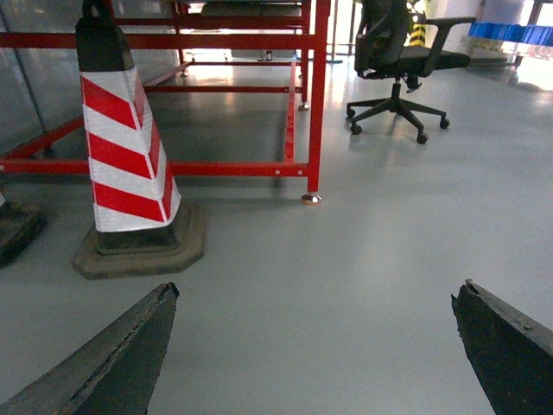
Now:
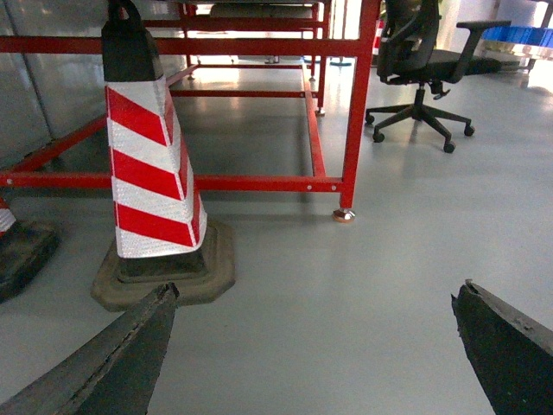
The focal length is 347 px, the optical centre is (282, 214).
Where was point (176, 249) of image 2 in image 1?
[148, 224]
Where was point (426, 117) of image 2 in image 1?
[401, 110]
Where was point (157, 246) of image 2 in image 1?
[131, 221]
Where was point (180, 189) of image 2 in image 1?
[150, 169]
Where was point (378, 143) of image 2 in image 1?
[356, 134]
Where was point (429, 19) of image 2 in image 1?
[400, 16]
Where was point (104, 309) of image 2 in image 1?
[83, 278]
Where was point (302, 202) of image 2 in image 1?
[274, 188]
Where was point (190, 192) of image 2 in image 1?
[161, 173]
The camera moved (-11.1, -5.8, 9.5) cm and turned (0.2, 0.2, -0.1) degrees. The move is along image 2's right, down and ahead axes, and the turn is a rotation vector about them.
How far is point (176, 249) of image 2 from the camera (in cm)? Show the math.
Match in image 1: (148, 224)
Lens distortion: small
With the camera's turn undone = (148, 224) rotated by (-0.2, -0.2, 0.1) degrees = (147, 225)
Parallax in x = 147 - 176 = -29 px
Pixels from centre = 147 - 282 = -135 px
Depth = (focal length * move right - pixels from centre * move ahead) / parallax = (347 * (-11.1) - (-135) * 9.5) / (-29) = (-3851.7 - (-1282.5)) / (-29) = -2569.2 / (-29) = 88.6 cm
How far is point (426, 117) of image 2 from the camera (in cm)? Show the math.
Match in image 1: (401, 110)
Lens distortion: small
With the camera's turn undone = (401, 110) rotated by (-0.2, -0.2, 0.1) degrees = (400, 112)
Parallax in x = 400 - 426 = -26 px
Pixels from centre = 400 - 282 = 118 px
Depth = (focal length * move right - pixels from centre * move ahead) / parallax = (347 * (-11.1) - 118 * 9.5) / (-26) = (-3851.7 - 1121) / (-26) = -4972.7 / (-26) = 191.3 cm
